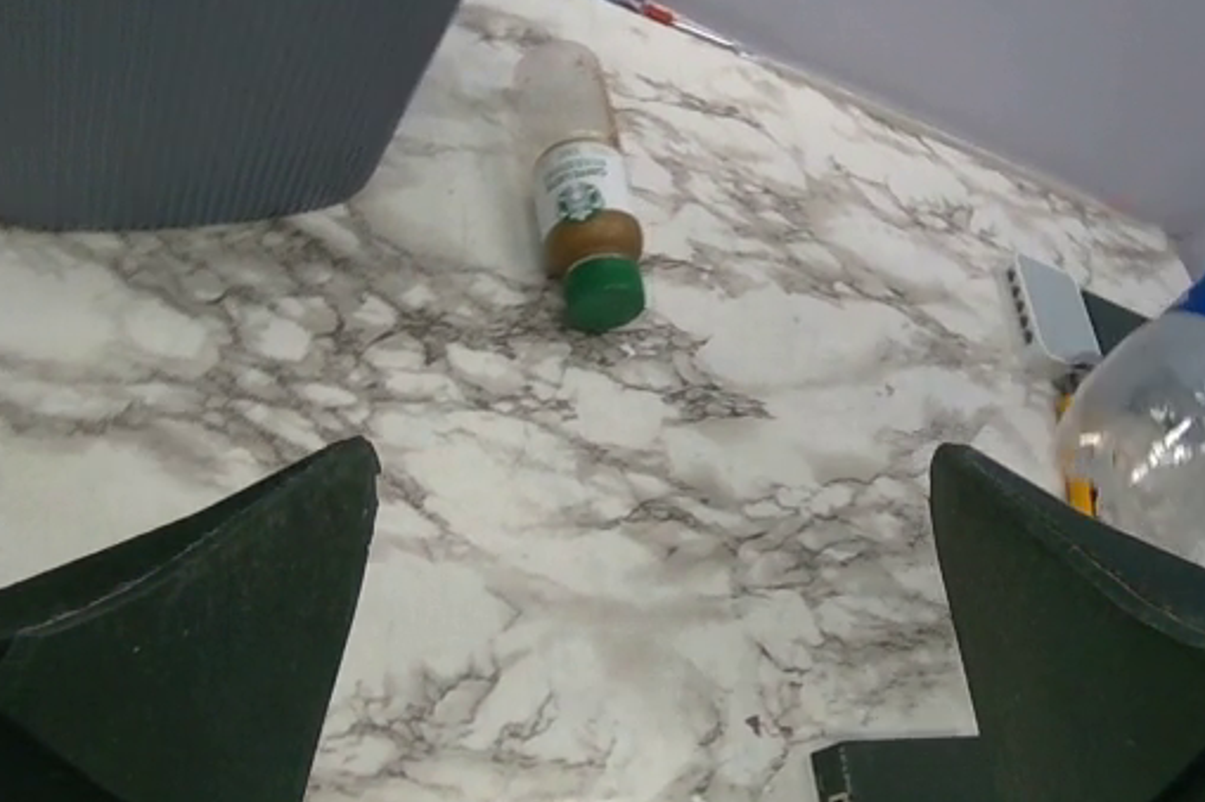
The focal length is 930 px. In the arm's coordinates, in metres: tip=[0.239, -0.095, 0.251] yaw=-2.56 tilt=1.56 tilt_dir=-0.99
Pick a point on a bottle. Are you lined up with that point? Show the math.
Bottle: pixel (588, 228)
Where the gripper would land, going straight down: (312, 795)
Gap right in the image ≈ 0.058 m
Gap up in the image ≈ 0.260 m
Image right, in the arm's axes = (cos(yaw), sin(yaw)) = (cos(-2.56), sin(-2.56)) = (-0.836, -0.549)
Image up, in the arm's axes = (-sin(yaw), cos(yaw)) = (0.549, -0.836)
Move = gap right * image right + gap up * image up = 0.058 * (-0.836, -0.549) + 0.260 * (0.549, -0.836) = (0.094, -0.249) m
Target = tip + move = (0.239, -0.095) + (0.094, -0.249) = (0.333, -0.344) m
Distance to move = sqrt(0.094^2 + (-0.249)^2) = 0.266 m
Lined up (within 0.02 m)? 0.266 >= 0.02, so no
